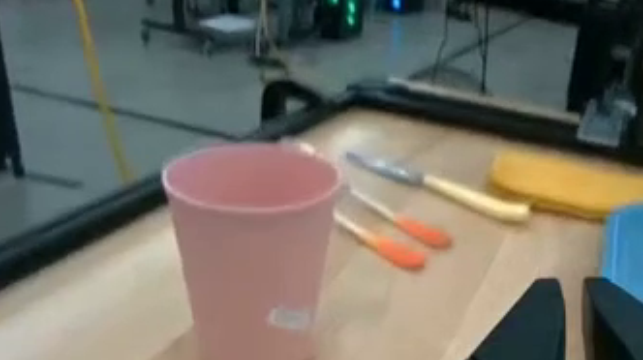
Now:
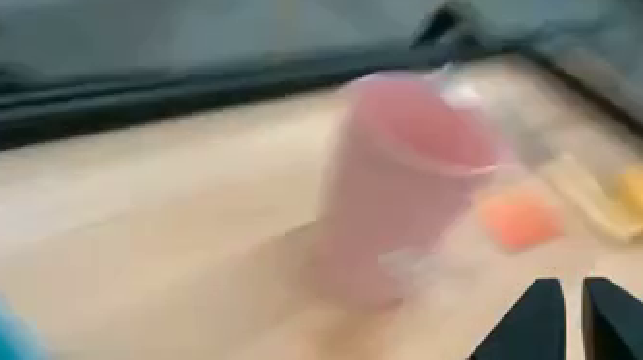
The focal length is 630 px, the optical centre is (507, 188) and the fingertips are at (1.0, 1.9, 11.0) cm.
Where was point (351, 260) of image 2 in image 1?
[242, 337]
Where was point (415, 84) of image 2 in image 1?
[230, 145]
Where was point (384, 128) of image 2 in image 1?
[210, 198]
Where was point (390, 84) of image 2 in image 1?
[203, 157]
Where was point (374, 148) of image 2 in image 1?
[202, 214]
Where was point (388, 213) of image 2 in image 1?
[250, 272]
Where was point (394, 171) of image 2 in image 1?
[233, 228]
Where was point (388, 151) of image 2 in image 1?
[216, 213]
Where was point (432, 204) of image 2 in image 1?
[297, 247]
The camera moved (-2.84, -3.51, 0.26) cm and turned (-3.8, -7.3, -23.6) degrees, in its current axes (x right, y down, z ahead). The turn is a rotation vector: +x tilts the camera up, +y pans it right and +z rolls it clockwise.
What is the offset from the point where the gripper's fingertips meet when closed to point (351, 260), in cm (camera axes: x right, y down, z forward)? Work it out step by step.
In image 1: (242, 337)
Lens distortion: small
Without the rotation = (242, 337) rotated by (3.8, 7.3, 23.6) degrees = (305, 193)
Parallax in y = 193 − 260 = -67 px
Pixels from centre = 193 − 188 = 5 px
Depth = (focal length × move down − pixels from centre × move ahead) / parallax = (630 × (-3.51) − 5 × 0.26) / (-67) = (-2211.3 − 1.3) / (-67) = -2212.6 / (-67) = 33.0 cm
Right of the camera = (x − centre x) × depth / focal length = (351 − 507) × 33.0 / 630 = -8.2 cm
Down from the camera = (y − centre y) × depth / focal length = (260 − 188) × 33.0 / 630 = 3.8 cm
Offset = (right, down, depth) − fingertips = (-8.2, 3.8, 33.0) − (1.0, 1.9, 11.0) = (-9.2, 1.9, 22.0) cm
If I closed now, would that point be between the fingertips? no
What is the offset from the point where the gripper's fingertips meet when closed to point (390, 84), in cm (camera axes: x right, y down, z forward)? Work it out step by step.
In image 1: (203, 157)
Lens distortion: small
Without the rotation = (203, 157) rotated by (3.8, 7.3, 23.6) degrees = (336, 19)
Parallax in y = 19 − 84 = -65 px
Pixels from centre = 19 − 188 = -169 px
Depth = (focal length × move down − pixels from centre × move ahead) / parallax = (630 × (-3.51) − (-169) × 0.26) / (-65) = (-2211.3 − (-43.94)) / (-65) = -2167.36 / (-65) = 33.3 cm
Right of the camera = (x − centre x) × depth / focal length = (390 − 507) × 33.3 / 630 = -6.2 cm
Down from the camera = (y − centre y) × depth / focal length = (84 − 188) × 33.3 / 630 = -5.5 cm
Offset = (right, down, depth) − fingertips = (-6.2, -5.5, 33.3) − (1.0, 1.9, 11.0) = (-7.2, -7.4, 22.3) cm
If I closed now, would that point be between the fingertips? no
